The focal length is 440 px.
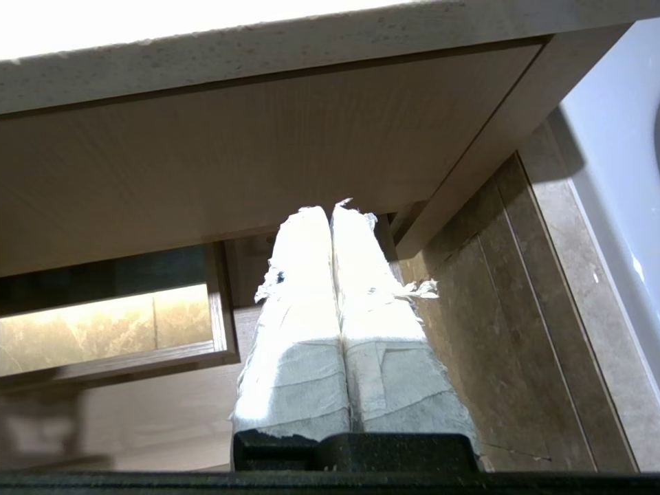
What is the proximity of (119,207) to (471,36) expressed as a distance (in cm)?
32.5

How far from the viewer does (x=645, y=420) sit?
1.479 ft

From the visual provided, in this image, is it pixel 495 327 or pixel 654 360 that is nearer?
pixel 654 360

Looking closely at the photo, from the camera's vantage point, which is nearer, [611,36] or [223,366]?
[611,36]

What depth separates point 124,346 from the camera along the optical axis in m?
0.92

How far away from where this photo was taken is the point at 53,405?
66.0 cm

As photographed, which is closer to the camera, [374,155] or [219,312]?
[374,155]

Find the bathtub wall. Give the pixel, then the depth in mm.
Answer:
[625,205], 483 mm

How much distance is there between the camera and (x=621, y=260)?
476 millimetres

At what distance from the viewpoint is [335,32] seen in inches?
9.11

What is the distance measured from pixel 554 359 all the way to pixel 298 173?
35.6 cm

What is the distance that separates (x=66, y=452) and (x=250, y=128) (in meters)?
0.62

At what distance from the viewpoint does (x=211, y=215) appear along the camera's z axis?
474 millimetres

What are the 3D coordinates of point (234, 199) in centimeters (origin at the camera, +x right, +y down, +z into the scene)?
(-9.8, -4.8, 44.5)

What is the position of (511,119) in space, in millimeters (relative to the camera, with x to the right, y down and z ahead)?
(160, -113, 407)

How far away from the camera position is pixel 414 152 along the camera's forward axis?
43.0 cm

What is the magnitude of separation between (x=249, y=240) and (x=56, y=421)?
16.66 inches

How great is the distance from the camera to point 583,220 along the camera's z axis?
491 mm
